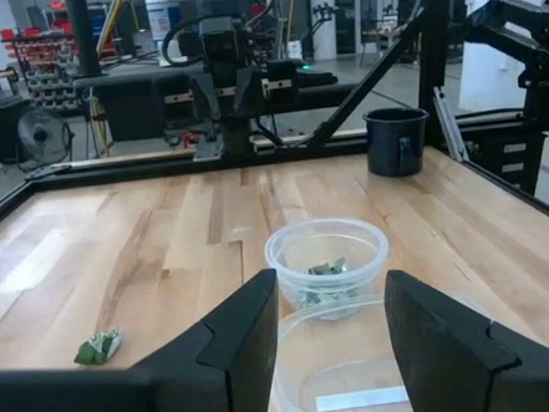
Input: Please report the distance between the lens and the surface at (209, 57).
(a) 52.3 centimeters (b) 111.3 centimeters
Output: a
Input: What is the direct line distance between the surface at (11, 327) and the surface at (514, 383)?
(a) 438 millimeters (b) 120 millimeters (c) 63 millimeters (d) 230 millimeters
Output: a
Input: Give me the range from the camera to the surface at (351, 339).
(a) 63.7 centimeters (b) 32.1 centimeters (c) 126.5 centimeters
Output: b
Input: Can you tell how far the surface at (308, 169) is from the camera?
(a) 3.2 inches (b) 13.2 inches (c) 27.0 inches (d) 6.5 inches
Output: c
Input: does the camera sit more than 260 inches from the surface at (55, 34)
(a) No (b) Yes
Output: a
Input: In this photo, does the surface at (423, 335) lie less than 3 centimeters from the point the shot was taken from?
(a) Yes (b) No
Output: b
